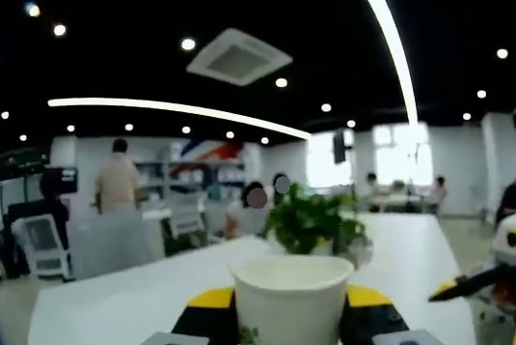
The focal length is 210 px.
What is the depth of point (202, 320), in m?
0.077
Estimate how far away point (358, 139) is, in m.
5.307
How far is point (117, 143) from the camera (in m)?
1.628
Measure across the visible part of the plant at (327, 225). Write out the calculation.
True size: about 36.9 cm
Edge pixels: (270, 213), (365, 234)
Apparent size = sqrt((365 - 270)^2 + (234 - 213)^2) = 97 px
